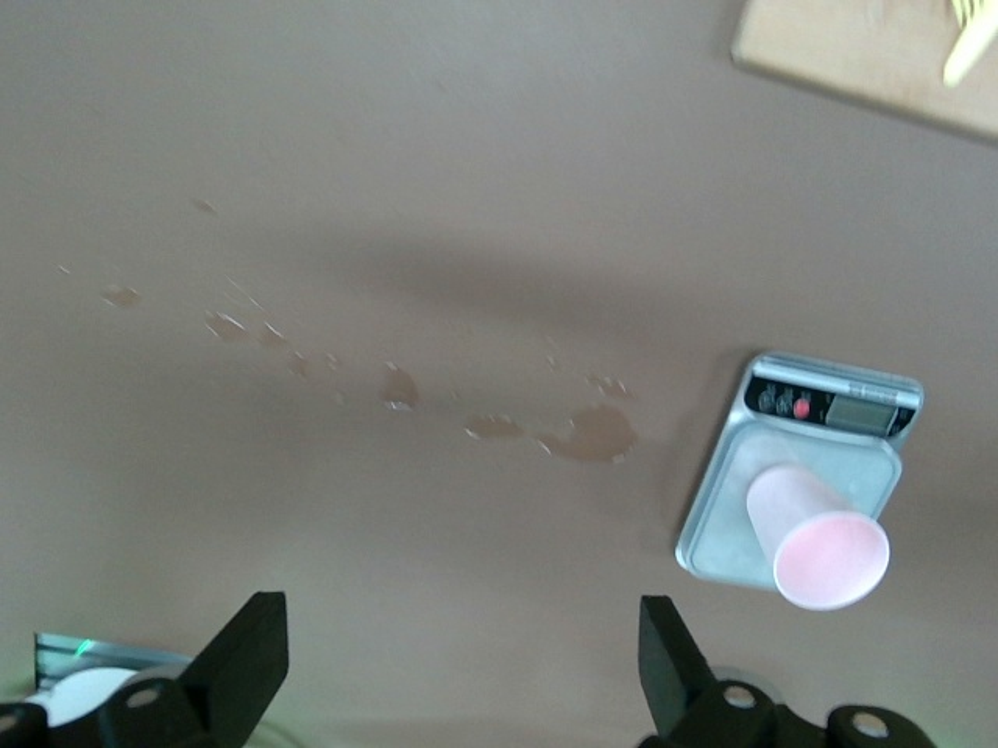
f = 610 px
Measured only along the gripper's pointing direction, how far away from the fingertips is the scale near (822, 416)? In centimeters, please. Return JSON.
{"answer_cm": 30.7}
Which side of the fingers is the cup near (827, 552) on, and how far over? In centimeters, please. Return JSON. Use signs: + is right.
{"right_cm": 22.3}
Give the horizontal offset in the image from the fingertips to the scale. In centimeters, please. Return JSON. Count right as positive.
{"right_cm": 25.8}
How far into the scene is the cup near (827, 552), counting from the camera? In centimeters, please. Return JSON.
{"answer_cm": 39.6}
